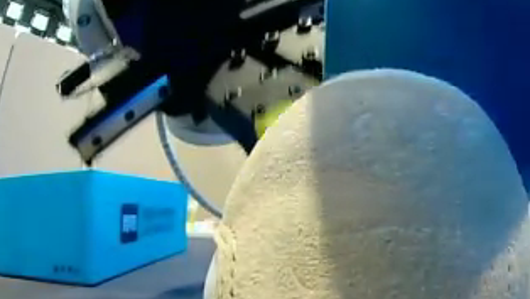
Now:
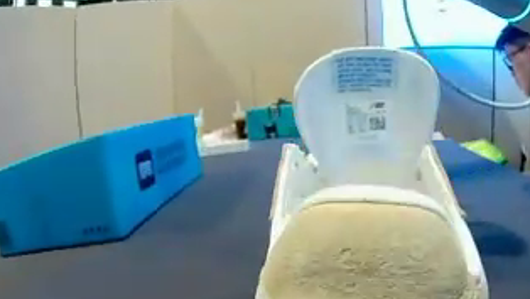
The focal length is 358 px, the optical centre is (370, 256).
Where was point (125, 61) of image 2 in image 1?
[133, 131]
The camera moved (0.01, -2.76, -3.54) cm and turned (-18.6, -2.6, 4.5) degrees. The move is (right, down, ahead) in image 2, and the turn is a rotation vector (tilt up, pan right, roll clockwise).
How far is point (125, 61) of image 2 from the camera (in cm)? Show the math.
In image 1: (133, 131)
Lens distortion: too large to triangulate
Depth by eye: about 181.5 cm
